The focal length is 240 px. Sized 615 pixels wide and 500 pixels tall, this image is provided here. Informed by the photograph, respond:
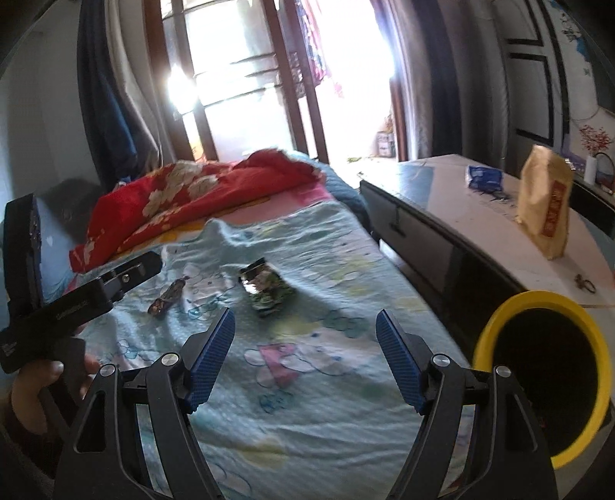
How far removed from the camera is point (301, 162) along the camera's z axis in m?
0.55

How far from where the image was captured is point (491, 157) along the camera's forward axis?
1440mm

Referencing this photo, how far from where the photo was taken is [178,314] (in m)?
0.27

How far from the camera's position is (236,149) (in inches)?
61.17

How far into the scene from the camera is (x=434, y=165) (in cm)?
97.6

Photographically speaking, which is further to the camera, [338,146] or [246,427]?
[338,146]

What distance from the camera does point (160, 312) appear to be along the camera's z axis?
0.27m

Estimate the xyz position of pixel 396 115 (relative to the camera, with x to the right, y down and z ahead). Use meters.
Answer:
(0.748, -1.136, 1.616)

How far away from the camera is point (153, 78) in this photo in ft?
3.26

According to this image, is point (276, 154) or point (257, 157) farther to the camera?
point (257, 157)

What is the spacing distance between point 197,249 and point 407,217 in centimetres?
66.5

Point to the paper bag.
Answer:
(545, 208)

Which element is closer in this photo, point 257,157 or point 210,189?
point 210,189

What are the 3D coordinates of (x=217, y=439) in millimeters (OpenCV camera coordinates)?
(-72, 153, 137)

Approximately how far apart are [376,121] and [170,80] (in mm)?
2283

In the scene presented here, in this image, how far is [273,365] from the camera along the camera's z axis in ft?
0.63

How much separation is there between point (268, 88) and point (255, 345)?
5.547 ft

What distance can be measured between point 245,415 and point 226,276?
0.643ft
